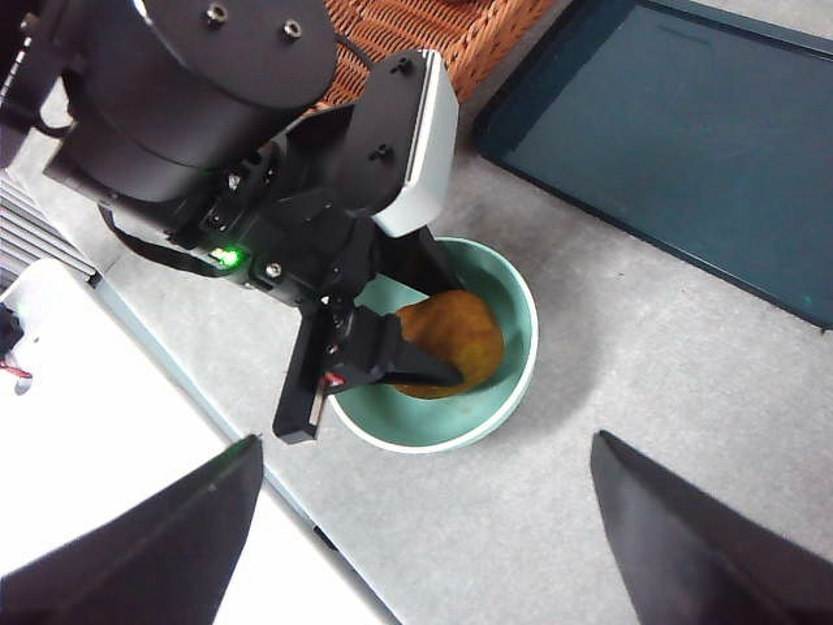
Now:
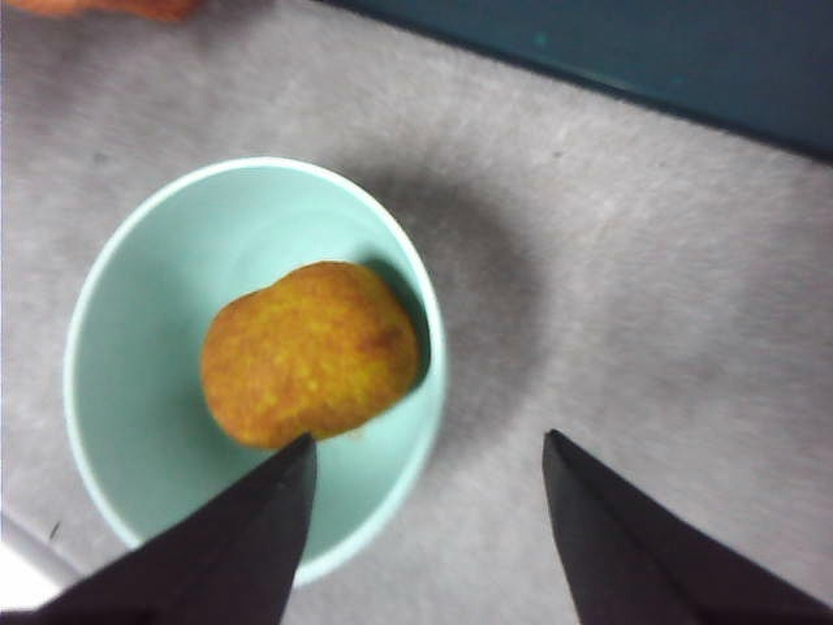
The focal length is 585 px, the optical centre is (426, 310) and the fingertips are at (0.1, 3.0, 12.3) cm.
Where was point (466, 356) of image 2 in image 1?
[542, 378]
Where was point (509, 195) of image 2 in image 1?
[587, 291]
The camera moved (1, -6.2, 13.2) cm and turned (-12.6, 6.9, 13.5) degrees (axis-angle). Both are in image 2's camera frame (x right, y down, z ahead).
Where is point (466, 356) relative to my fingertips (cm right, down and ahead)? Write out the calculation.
Match in image 1: (542, 378)
Lens distortion: small
With the camera's turn undone = (542, 378) rotated by (12.6, -6.9, -13.5) degrees = (468, 229)
Disparity in y = 229 - 356 = -127 px
Pixels from centre = 229 - 310 = -81 px
Depth = (focal length · move down - pixels from centre · move ahead) / disparity = (585 · (-6.2) - (-81) · 13.2) / (-127) = (-3627 - (-1069.2)) / (-127) = -2557.8 / (-127) = 20.1 cm
Right of the camera = (x - centre x) · depth / focal length = (466 - 426) · 20.1 / 585 = 1.4 cm
Down from the camera = (y - centre y) · depth / focal length = (356 - 310) · 20.1 / 585 = 1.6 cm
From the fingertips = (right, down, depth) - fingertips = (1.4, 1.6, 20.1) - (0.1, 3.0, 12.3) = (1.3, -1.4, 7.8) cm
Between the fingers? no
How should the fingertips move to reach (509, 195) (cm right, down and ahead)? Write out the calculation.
Match in image 1: (587, 291)
Lens distortion: small
With the camera's turn undone = (587, 291) rotated by (12.6, -6.9, -13.5) degrees = (494, 132)
Disparity in y = 132 - 195 = -63 px
Pixels from centre = 132 - 310 = -178 px
Depth = (focal length · move down - pixels from centre · move ahead) / disparity = (585 · (-6.2) - (-178) · 13.2) / (-63) = (-3627 - (-2349.6)) / (-63) = -1277.4 / (-63) = 20.3 cm
Right of the camera = (x - centre x) · depth / focal length = (509 - 426) · 20.3 / 585 = 2.9 cm
Down from the camera = (y - centre y) · depth / focal length = (195 - 310) · 20.3 / 585 = -4.0 cm
From the fingertips = (right, down, depth) - fingertips = (2.9, -4.0, 20.3) - (0.1, 3.0, 12.3) = (2.8, -7.0, 8.0) cm
Between the fingers? no
